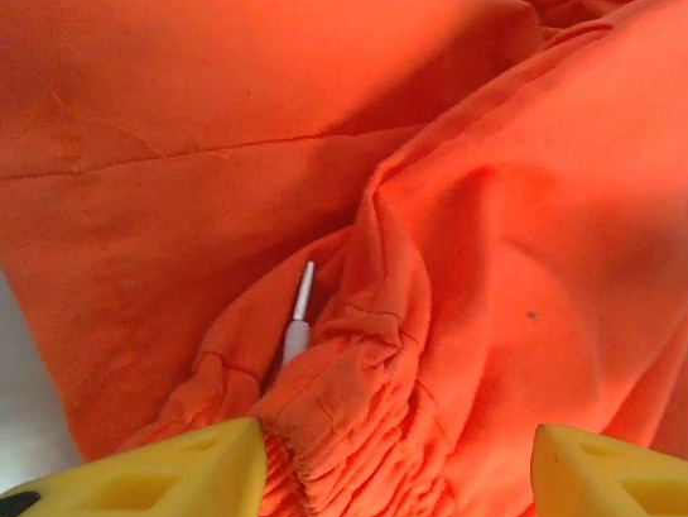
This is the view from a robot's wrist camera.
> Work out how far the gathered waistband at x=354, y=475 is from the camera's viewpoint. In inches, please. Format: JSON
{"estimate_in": 3.8}
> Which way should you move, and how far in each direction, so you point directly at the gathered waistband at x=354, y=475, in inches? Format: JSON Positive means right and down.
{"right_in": -0.3, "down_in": 0.3}
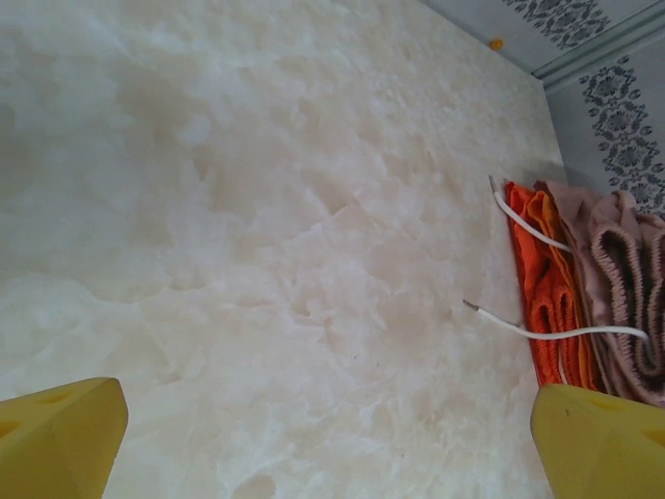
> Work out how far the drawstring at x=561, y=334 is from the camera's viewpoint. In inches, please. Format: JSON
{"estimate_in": 15.7}
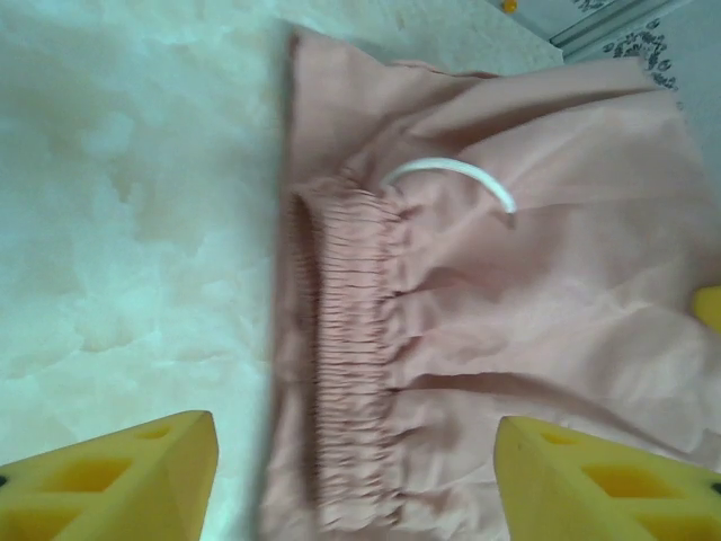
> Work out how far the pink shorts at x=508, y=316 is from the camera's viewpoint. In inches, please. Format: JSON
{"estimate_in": 8.8}
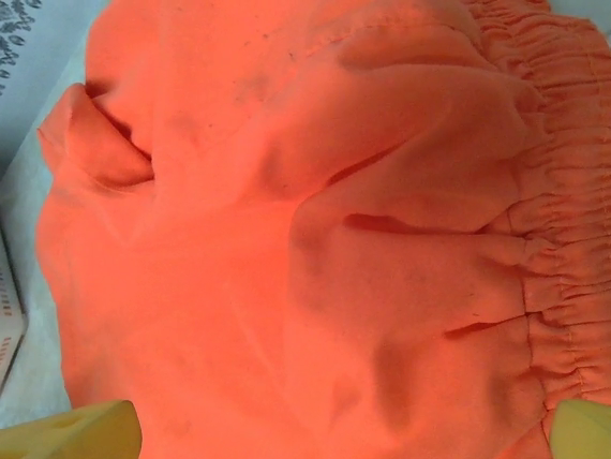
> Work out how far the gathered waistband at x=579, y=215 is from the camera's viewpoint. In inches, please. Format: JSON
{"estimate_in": 5.4}
